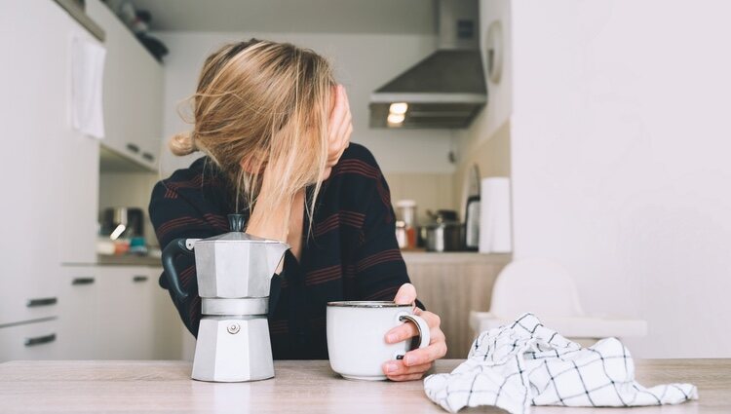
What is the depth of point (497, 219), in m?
2.16
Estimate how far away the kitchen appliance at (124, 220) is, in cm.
335.4
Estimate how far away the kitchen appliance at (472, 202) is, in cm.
241.2
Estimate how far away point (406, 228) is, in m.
3.21
